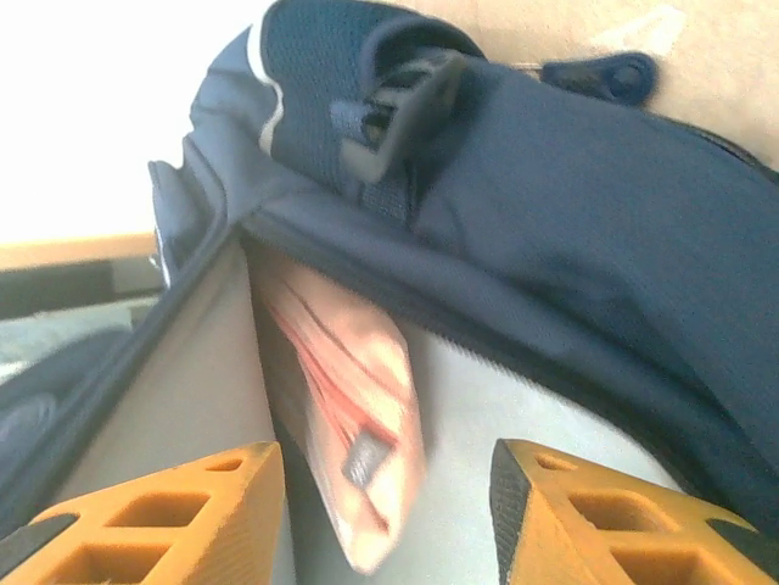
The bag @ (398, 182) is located 7.3 cm from the end effector's fingertips.
